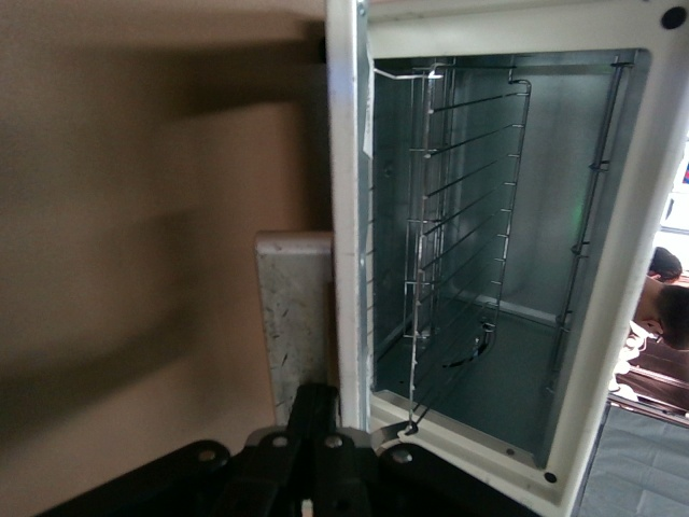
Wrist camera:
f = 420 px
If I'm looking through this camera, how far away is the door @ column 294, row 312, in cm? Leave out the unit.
14.7
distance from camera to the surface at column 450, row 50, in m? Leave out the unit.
0.213
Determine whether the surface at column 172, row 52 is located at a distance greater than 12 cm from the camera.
Yes
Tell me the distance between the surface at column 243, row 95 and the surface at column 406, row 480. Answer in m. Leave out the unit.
0.213
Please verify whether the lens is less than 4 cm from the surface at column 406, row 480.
No
